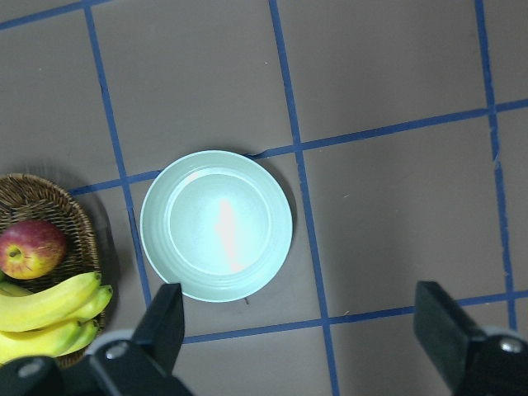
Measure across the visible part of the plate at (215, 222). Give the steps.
True size: about 19.7 cm
Edge pixels: (152, 184), (279, 267)
Apparent size = sqrt((279 - 152)^2 + (267 - 184)^2) = 152 px
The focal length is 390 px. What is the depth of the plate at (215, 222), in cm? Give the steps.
Distance = focal length * true size / apparent size = 390 * 19.7 / 152 = 50.5 cm
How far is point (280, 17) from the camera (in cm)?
48.5
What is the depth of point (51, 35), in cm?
50.4
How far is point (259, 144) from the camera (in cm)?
50.5
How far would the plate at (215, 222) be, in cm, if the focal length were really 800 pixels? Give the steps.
Distance = focal length * true size / apparent size = 800 * 19.7 / 152 = 103.7 cm
